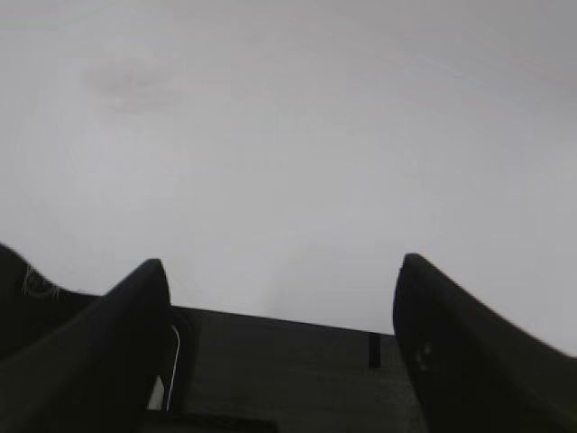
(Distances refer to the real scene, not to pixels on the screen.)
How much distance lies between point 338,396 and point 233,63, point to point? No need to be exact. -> They're about 0.69 metres apart.
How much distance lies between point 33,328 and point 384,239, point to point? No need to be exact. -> They're about 0.23 metres apart.
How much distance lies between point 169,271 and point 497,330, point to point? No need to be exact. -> They're about 0.23 metres apart.
